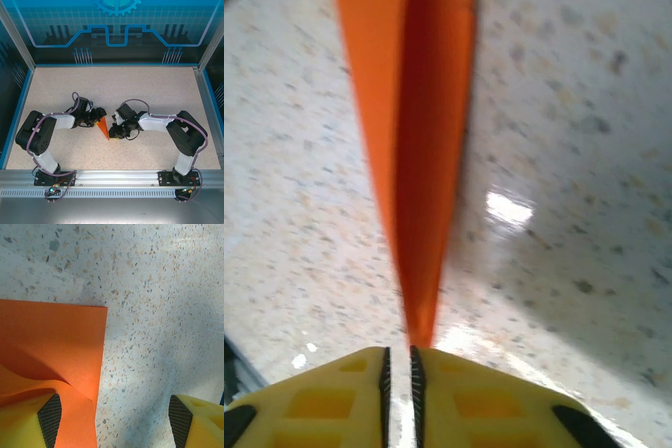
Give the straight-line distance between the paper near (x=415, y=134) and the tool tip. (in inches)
2.3 inches
